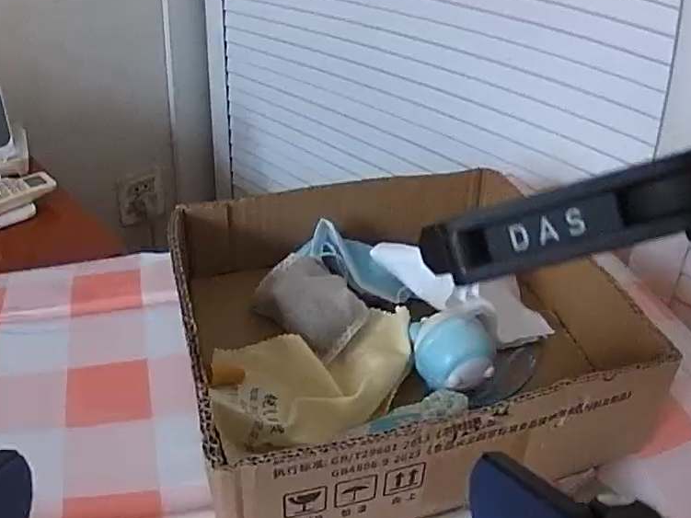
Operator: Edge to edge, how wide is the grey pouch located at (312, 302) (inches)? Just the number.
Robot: 1.7
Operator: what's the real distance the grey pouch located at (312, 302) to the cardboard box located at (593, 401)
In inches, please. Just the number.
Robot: 7.0
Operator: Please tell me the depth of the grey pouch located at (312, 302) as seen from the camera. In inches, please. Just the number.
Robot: 16.4
